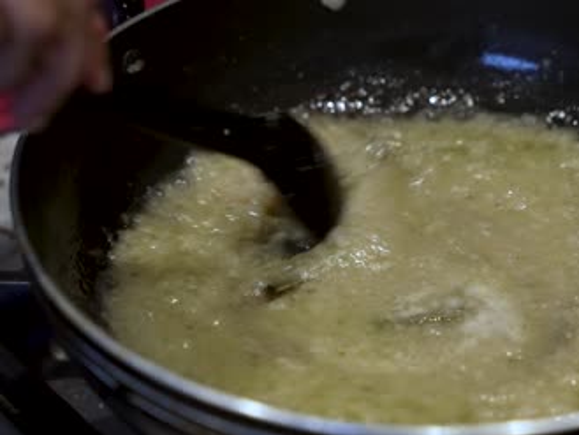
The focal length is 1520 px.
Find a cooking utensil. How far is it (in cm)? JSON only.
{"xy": [243, 143], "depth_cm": 56.6}
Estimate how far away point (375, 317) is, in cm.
54.1
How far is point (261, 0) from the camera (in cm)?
62.4
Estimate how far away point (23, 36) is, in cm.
40.5
